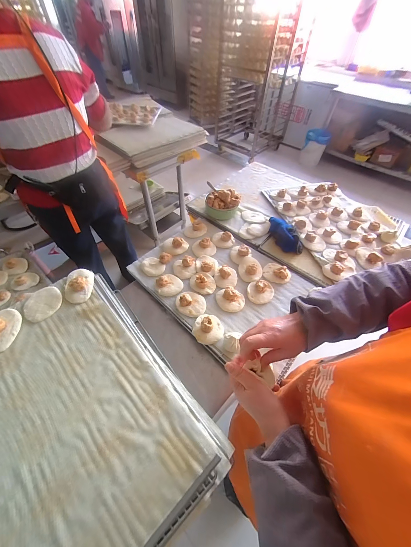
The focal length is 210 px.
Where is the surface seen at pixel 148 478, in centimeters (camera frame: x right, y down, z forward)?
(-10.0, 35.9, 37.1)

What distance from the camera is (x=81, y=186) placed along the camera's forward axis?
2.877 ft

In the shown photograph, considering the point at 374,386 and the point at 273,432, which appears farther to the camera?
the point at 273,432

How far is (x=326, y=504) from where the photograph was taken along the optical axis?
234mm

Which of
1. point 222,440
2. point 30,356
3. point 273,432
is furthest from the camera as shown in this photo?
point 30,356

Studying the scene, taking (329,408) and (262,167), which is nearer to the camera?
(329,408)

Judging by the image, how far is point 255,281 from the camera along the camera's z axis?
0.726 m

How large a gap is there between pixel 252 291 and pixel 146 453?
0.485 metres

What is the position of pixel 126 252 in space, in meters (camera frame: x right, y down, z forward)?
(-0.512, -0.134, 1.367)

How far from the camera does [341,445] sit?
21.2 cm

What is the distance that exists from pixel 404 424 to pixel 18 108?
1069 mm

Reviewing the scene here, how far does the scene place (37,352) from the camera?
1.624 feet

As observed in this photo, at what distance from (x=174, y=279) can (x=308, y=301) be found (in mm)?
460

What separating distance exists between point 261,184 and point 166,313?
848mm

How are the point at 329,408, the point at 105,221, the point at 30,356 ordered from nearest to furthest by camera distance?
1. the point at 329,408
2. the point at 30,356
3. the point at 105,221

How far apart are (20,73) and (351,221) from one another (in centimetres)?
125.3

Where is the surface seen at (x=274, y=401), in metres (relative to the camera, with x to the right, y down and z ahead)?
(0.101, 0.188, 0.311)

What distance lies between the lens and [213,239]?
850mm

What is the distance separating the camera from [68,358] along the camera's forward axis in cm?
49.1

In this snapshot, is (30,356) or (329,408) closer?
(329,408)

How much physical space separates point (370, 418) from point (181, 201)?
6.337 feet

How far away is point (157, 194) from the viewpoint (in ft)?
6.891

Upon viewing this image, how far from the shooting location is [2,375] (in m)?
0.465
